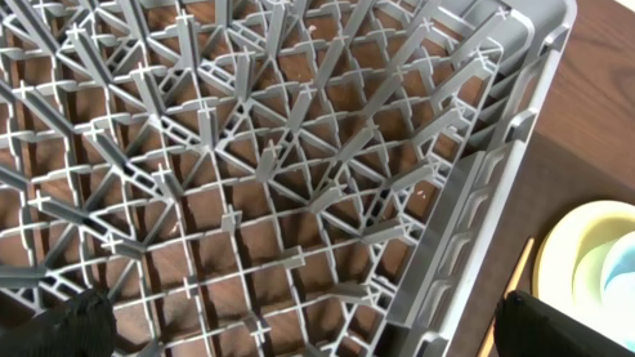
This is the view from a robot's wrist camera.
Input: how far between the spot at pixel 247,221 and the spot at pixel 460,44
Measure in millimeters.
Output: 275 millimeters
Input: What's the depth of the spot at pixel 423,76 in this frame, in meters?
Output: 0.42 meters
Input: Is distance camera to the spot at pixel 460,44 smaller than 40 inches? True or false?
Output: True
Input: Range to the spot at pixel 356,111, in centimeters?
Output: 39 centimeters
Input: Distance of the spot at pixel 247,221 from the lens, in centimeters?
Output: 36 centimeters
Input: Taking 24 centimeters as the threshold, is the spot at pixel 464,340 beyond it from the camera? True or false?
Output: True
